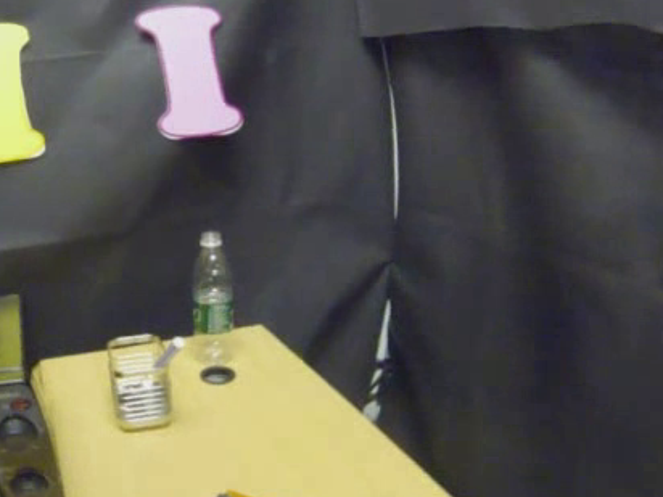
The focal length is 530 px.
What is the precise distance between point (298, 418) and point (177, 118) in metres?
0.66

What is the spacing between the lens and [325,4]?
1091 mm

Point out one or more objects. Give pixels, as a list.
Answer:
- booth wall [570, 248]

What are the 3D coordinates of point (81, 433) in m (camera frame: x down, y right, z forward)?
(0.257, -0.288, 0.532)

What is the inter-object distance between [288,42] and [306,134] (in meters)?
0.23

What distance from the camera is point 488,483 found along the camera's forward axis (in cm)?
97.2

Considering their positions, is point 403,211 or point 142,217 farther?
point 403,211

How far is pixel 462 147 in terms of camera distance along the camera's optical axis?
104.4 cm

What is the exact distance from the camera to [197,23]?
938 millimetres

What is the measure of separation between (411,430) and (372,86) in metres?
0.89

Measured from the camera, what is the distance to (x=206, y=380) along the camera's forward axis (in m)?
0.69

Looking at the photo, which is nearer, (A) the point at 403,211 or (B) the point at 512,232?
(B) the point at 512,232

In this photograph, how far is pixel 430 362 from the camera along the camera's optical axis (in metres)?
1.14

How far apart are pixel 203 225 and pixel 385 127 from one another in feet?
1.72

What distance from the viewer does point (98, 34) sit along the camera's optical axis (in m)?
0.84

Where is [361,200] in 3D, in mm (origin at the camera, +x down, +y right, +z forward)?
(-121, 73, 1183)

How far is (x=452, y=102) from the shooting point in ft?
3.42

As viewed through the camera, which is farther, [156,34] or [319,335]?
[319,335]
